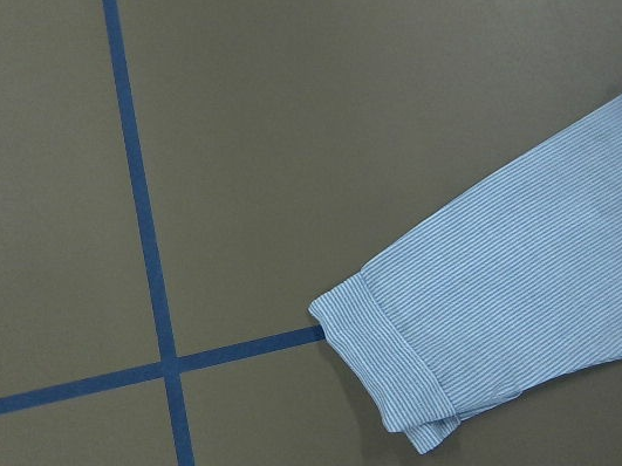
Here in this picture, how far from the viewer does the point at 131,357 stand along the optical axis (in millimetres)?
349

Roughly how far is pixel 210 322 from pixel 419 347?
0.446 ft

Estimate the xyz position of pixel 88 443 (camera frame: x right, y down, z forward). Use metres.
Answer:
(-0.137, 0.130, 0.338)

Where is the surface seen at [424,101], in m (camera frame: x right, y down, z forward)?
(0.081, -0.094, 0.389)

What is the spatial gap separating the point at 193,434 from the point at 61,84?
256 millimetres

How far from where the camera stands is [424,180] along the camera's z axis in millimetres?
376

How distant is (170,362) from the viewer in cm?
34.8

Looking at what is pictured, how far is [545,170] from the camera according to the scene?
1.231 ft

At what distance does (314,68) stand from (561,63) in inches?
7.15

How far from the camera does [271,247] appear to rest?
0.365 metres

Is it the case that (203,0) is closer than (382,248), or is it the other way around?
(382,248)

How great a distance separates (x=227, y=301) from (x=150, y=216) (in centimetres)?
7.8

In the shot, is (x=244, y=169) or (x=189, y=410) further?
(x=244, y=169)

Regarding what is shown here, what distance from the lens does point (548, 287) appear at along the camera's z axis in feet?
1.168

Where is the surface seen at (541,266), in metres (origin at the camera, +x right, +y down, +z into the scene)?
(0.155, 0.022, 0.359)

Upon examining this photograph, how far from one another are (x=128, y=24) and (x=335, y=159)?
0.181 metres

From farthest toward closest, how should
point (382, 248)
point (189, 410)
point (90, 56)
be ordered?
point (90, 56) > point (382, 248) > point (189, 410)

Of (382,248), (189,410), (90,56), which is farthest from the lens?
(90,56)

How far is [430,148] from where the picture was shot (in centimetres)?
38.1

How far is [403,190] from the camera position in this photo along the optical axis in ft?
1.229

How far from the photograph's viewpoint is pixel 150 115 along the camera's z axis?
1.265 feet

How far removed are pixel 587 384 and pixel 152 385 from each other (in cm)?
27.9

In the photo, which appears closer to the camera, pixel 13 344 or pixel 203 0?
pixel 13 344
